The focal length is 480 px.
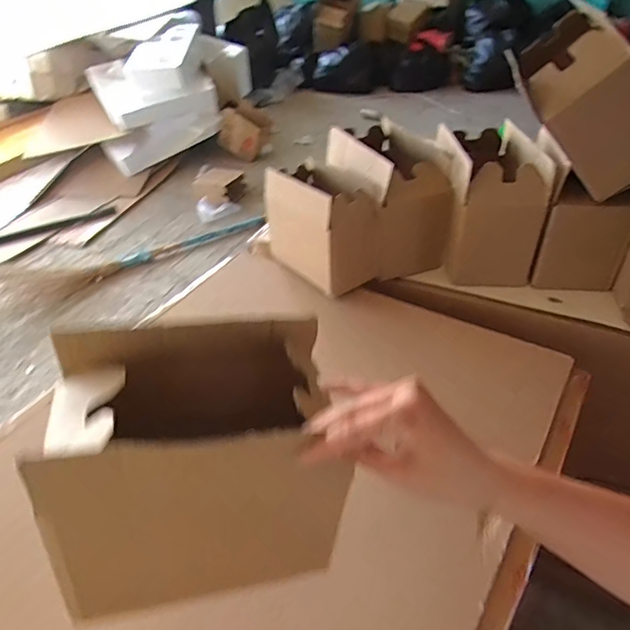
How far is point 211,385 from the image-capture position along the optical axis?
0.43 metres

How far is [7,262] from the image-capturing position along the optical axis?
2.41 meters

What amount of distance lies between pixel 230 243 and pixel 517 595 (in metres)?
2.22

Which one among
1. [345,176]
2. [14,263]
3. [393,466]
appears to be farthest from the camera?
[14,263]

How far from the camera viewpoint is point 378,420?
30.5cm

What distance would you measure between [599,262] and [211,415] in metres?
0.71

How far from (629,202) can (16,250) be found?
270.7cm

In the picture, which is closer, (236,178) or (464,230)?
(464,230)

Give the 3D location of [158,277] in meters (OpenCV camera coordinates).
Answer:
(-0.771, -0.183, 2.373)

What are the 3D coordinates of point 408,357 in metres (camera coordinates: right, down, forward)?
(0.156, 0.071, 0.804)

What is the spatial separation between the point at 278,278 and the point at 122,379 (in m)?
0.54

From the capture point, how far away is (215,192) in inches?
109.01

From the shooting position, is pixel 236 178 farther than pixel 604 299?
Yes

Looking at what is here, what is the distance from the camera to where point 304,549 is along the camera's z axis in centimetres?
43.1

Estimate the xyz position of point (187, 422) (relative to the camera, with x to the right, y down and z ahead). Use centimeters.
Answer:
(-11.4, 9.6, 43.0)

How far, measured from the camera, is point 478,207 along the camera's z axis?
0.79 meters

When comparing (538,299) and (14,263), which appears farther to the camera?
(14,263)

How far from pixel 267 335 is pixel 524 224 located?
0.56m

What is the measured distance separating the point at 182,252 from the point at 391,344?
6.153 ft

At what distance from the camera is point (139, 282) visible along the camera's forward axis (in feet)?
7.70

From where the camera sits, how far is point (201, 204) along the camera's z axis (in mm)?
2782

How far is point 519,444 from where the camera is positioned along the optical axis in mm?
705

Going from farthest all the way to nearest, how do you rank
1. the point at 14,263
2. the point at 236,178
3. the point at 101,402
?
1. the point at 236,178
2. the point at 14,263
3. the point at 101,402
